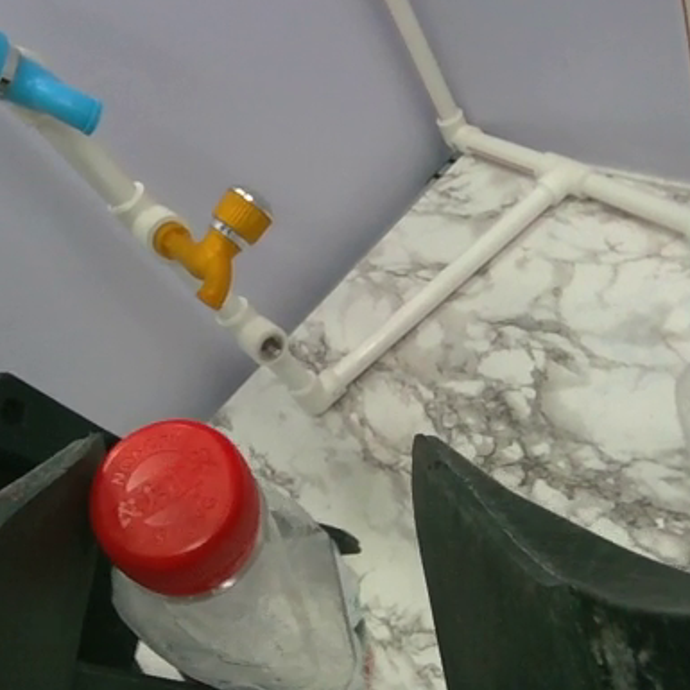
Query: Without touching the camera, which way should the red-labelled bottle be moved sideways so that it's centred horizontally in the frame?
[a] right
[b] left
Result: a
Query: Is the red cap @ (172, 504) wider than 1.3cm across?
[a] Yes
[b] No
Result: a
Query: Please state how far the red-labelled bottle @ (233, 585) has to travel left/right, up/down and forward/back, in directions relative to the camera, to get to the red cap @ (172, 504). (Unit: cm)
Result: 0.9cm to the left; 2.0cm up; 1.7cm back.
